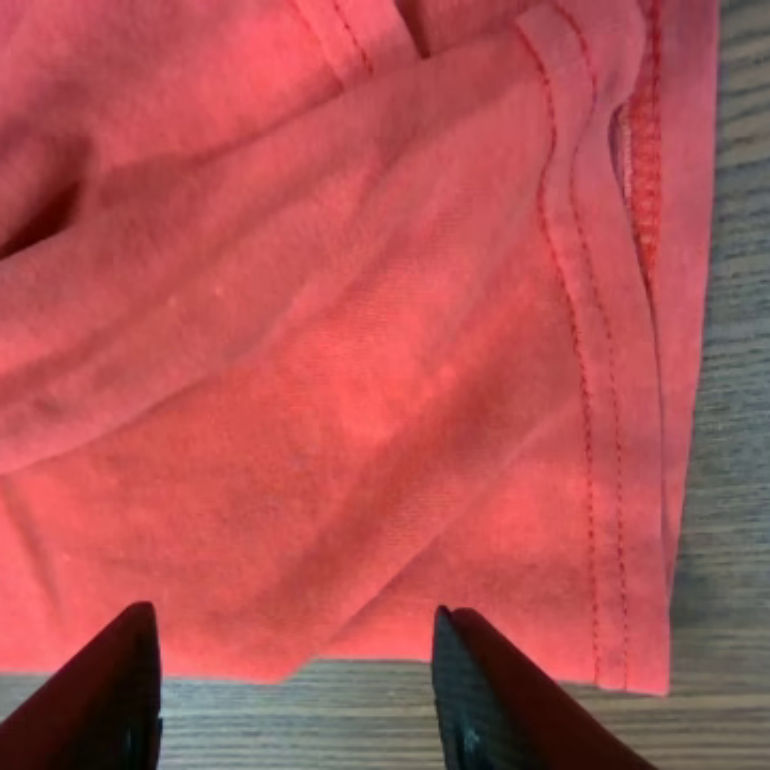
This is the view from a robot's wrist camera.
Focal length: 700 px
The axial distance from the jaws to the red cloth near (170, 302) is 6.8 cm.
With respect to the gripper tips, the lateral displacement of the red cloth is 3.0 cm to the left.
Pointing the TCP at the red cloth means moving it in the image up.
